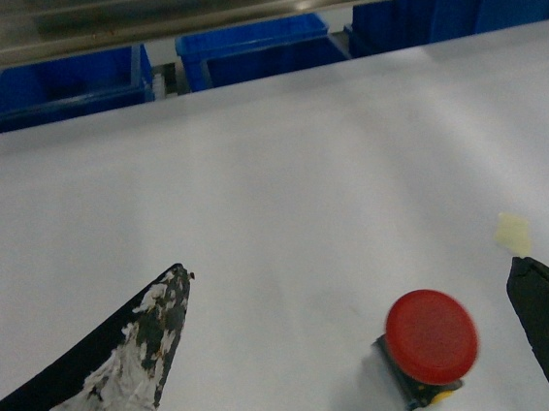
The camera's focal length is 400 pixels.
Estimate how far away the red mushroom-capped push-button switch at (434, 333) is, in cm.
16.8
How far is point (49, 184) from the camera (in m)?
0.311
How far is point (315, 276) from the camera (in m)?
0.257
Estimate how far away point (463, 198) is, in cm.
29.8
